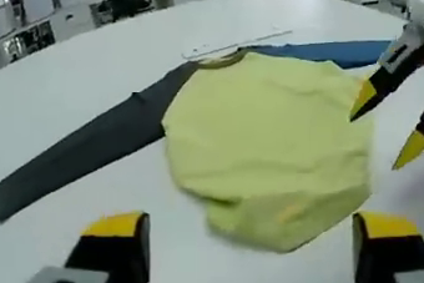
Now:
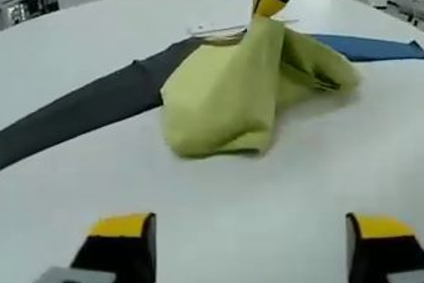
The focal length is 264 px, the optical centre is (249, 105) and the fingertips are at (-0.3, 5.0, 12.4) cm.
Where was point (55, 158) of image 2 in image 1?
[68, 198]
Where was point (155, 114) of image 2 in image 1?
[159, 145]
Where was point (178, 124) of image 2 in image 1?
[183, 154]
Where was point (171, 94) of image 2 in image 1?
[172, 124]
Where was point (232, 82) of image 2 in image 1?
[231, 105]
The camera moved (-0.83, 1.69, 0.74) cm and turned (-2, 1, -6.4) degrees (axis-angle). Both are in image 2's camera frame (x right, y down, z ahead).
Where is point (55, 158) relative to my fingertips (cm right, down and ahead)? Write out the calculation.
In image 1: (68, 198)
Lens distortion: too large to triangulate
Depth by eye ~ 25.0 cm
Right of the camera ~ -23.4 cm
Down from the camera ~ 6.5 cm
Offset = (right, down, depth) - fingertips = (-23.4, 6.5, 25.0) - (-0.3, 5.0, 12.4) = (-23.1, 1.5, 12.6) cm
Would closing now pinch that exact spot? no
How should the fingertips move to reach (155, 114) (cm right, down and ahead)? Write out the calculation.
In image 1: (159, 145)
Lens distortion: too large to triangulate
Depth by eye ~ 33.0 cm
Right of the camera ~ -12.3 cm
Down from the camera ~ 1.1 cm
Offset = (right, down, depth) - fingertips = (-12.3, 1.1, 33.0) - (-0.3, 5.0, 12.4) = (-12.0, -3.9, 20.6) cm
Would closing now pinch that exact spot? no
